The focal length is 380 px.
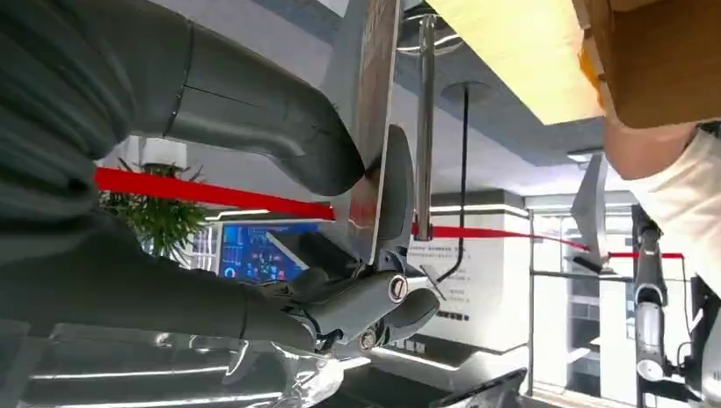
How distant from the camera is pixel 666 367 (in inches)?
57.32

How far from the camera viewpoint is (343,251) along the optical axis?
3.782ft

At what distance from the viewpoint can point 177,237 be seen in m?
2.63

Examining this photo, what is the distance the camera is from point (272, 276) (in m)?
7.75
